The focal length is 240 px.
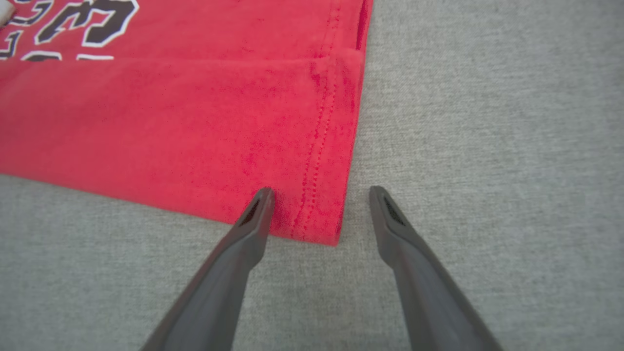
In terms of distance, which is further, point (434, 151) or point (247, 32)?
point (247, 32)

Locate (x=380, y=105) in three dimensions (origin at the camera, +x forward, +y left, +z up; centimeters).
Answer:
(11.4, -3.3, 3.2)

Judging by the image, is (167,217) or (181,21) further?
(181,21)

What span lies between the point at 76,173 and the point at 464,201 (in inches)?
7.52

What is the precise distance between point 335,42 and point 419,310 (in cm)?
11.8

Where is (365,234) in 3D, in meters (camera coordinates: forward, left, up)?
(0.102, -0.023, -0.025)

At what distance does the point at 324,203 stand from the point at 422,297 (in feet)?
0.171

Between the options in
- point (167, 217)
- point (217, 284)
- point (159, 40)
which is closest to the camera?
point (217, 284)

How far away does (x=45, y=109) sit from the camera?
0.438 feet

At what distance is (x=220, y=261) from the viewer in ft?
0.229

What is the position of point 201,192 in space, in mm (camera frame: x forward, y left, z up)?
(114, 52, -9)

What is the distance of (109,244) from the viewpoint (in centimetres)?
11.5

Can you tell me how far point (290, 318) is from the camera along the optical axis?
0.100 m

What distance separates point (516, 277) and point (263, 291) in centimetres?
10.3

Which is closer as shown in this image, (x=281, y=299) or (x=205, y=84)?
(x=281, y=299)

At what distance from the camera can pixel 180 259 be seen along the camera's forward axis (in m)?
0.109

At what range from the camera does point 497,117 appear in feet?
0.348

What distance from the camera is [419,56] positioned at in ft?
0.389

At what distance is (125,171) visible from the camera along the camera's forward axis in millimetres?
121

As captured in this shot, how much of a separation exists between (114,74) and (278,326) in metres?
0.158

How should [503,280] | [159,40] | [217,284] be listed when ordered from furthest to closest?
1. [159,40]
2. [503,280]
3. [217,284]

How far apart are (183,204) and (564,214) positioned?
0.541ft

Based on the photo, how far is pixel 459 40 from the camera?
0.118m
